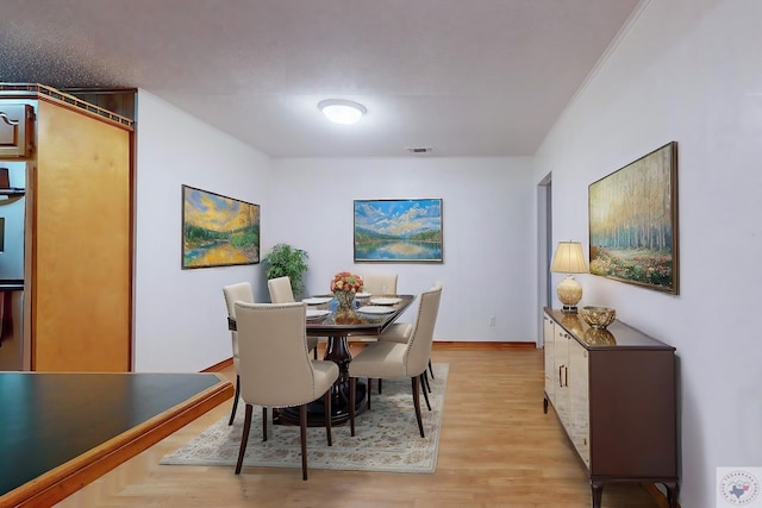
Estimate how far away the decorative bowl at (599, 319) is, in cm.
230.3
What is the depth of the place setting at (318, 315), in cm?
293.4
